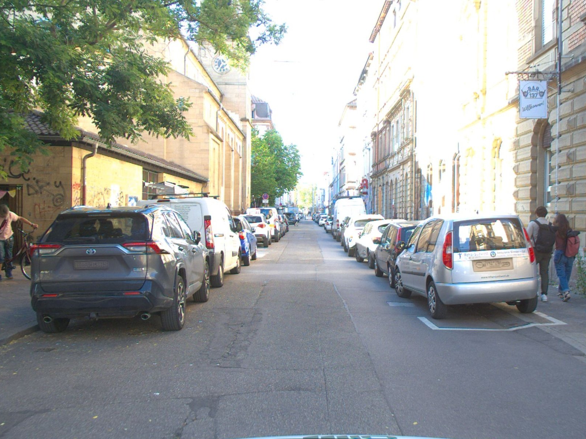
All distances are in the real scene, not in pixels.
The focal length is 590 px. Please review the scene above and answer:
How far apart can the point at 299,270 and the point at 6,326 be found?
10.1m

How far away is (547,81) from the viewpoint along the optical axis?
13786 mm

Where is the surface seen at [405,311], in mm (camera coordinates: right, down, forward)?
(1986, 1535, 10317)

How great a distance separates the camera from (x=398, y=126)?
39.1 meters

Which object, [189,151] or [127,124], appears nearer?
[127,124]

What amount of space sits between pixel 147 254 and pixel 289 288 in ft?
19.6

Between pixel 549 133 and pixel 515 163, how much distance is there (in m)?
1.88

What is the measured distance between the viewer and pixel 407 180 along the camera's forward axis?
3423 centimetres

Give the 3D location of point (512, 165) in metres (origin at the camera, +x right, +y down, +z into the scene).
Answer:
(6.34, -1.48, 16.80)

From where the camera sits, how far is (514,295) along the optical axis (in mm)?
8861

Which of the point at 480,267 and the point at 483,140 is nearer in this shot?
the point at 480,267

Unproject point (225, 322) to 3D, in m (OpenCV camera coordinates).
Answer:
(-1.00, 1.46, 8.84)

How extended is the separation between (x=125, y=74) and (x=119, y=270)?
337cm

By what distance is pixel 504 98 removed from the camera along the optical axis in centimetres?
1721

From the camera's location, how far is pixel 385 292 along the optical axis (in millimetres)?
13011

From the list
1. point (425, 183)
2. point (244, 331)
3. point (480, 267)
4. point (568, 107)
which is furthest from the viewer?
point (425, 183)

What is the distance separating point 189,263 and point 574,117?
900cm

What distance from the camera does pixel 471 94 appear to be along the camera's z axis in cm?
2124

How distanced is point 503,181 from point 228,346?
545 inches

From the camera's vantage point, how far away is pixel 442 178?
26167mm

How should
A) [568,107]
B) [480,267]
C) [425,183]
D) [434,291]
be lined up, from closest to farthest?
[480,267] < [434,291] < [568,107] < [425,183]

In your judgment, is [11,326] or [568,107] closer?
[11,326]

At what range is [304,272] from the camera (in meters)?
16.9
